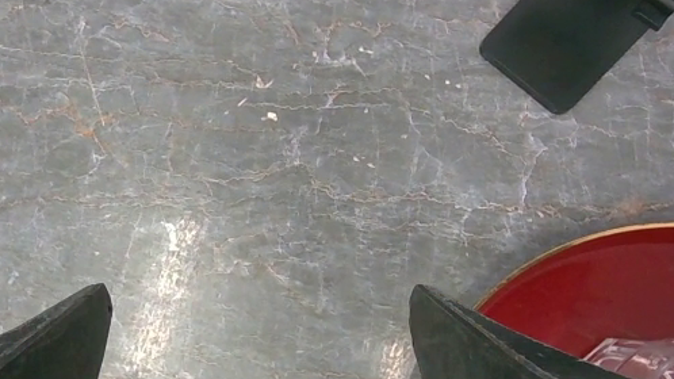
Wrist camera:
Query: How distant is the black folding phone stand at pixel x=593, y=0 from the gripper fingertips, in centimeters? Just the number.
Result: 31.6
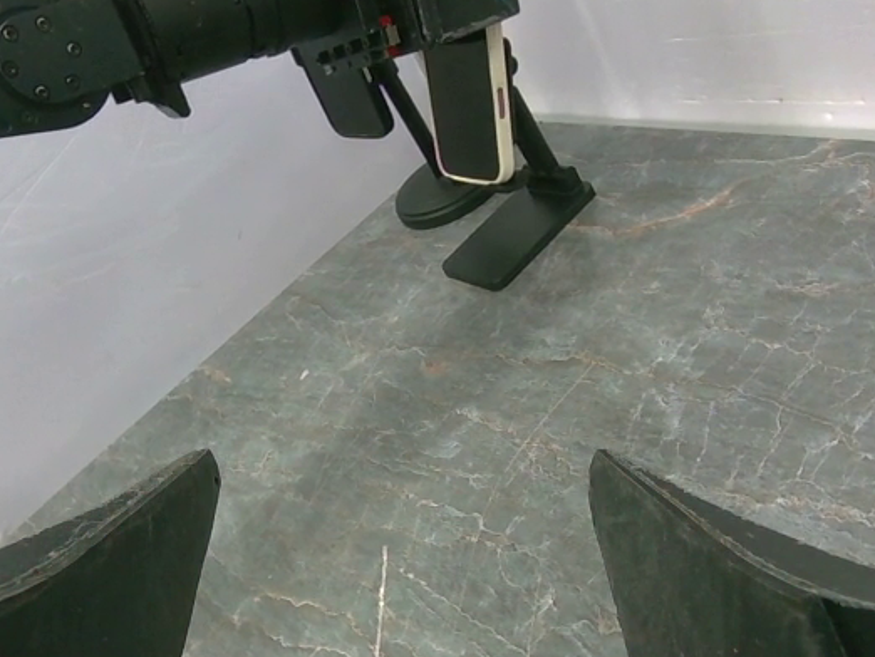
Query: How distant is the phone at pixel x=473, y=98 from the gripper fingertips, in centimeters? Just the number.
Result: 35.4
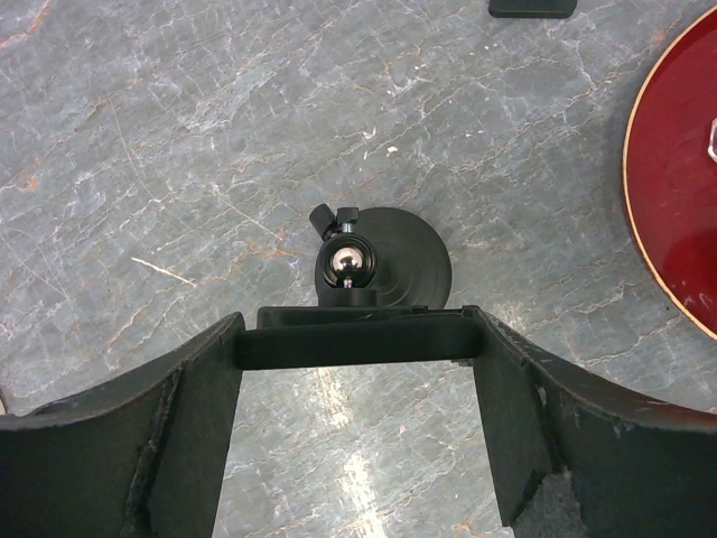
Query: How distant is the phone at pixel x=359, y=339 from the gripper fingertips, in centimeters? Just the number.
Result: 2.4
